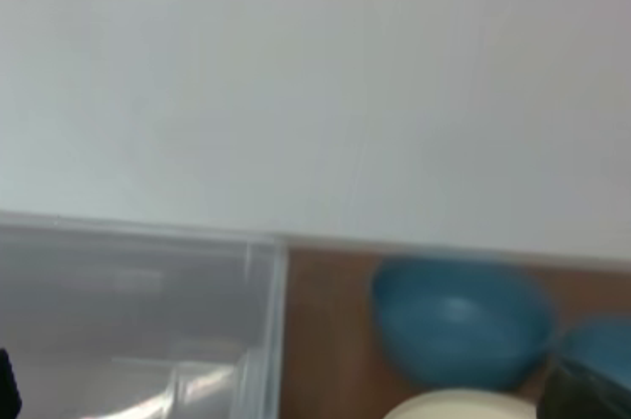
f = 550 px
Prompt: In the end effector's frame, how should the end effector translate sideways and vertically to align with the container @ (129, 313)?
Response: 125 mm to the left; 224 mm down.

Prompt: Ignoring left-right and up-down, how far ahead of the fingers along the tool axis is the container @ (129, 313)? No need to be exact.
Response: 323 mm.

